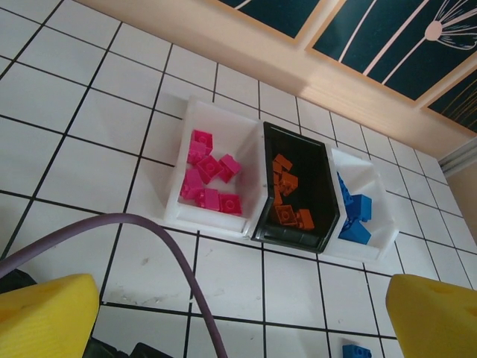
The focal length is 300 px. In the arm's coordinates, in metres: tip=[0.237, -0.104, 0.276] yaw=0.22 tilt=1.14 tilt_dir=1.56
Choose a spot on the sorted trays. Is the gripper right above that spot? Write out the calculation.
Sorted trays: at (173, 203)
Spot straight below the gripper: (115, 356)
Gap right in the image ≈ 0.023 m
Gap up in the image ≈ 0.156 m
Image right, in the arm's axes = (cos(yaw), sin(yaw)) = (cos(0.22), sin(0.22)) = (0.976, 0.218)
Image up, in the arm's axes = (-sin(yaw), cos(yaw)) = (-0.218, 0.976)
Move = gap right × image right + gap up × image up = 0.023 × (0.976, 0.218) + 0.156 × (-0.218, 0.976) = (-0.012, 0.157) m
Target = tip + move = (0.237, -0.104) + (-0.012, 0.157) = (0.225, 0.053) m
Distance to move = √((-0.012)² + 0.157²) = 0.157 m
Lined up (within 0.02 m)? 0.157 ≥ 0.02, so no
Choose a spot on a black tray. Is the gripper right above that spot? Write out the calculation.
Black tray: at (314, 160)
Spot straight below the gripper: (115, 356)
Gap right in the image ≈ 0.247 m
Gap up in the image ≈ 0.294 m
Image right, in the arm's axes = (cos(yaw), sin(yaw)) = (cos(0.22), sin(0.22)) = (0.976, 0.218)
Image up, in the arm's axes = (-sin(yaw), cos(yaw)) = (-0.218, 0.976)
Move = gap right × image right + gap up × image up = 0.247 × (0.976, 0.218) + 0.294 × (-0.218, 0.976) = (0.177, 0.341) m
Target = tip + move = (0.237, -0.104) + (0.177, 0.341) = (0.414, 0.237) m
Distance to move = √(0.177² + 0.341²) = 0.384 m
Lined up (within 0.02 m)? 0.384 ≥ 0.02, so no
